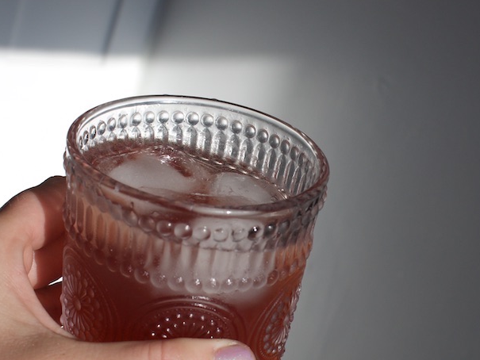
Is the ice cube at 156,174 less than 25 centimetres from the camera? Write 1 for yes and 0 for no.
0
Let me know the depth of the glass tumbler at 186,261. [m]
Roughly 0.391 metres from the viewpoint.
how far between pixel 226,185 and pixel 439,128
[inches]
~6.1 inches
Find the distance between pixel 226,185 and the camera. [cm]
Its depth is about 42.5 centimetres.
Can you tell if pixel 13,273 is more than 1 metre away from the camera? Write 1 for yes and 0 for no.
0
